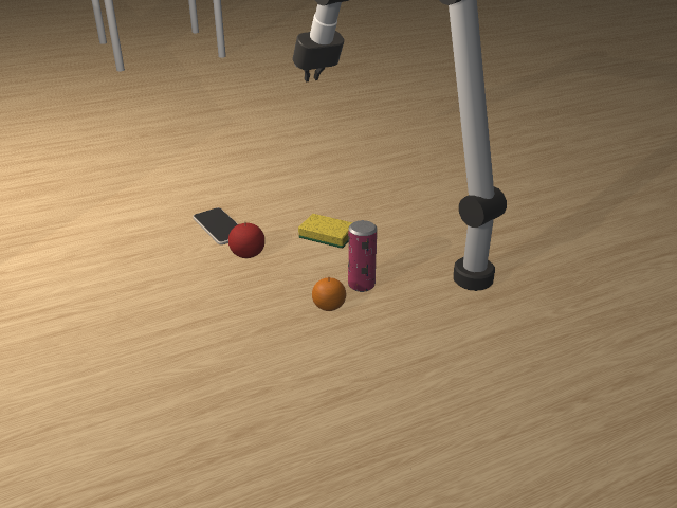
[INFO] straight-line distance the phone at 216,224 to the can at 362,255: 41cm
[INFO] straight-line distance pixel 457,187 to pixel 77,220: 90cm
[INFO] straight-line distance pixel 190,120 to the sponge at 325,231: 81cm
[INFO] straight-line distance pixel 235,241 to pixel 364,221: 28cm
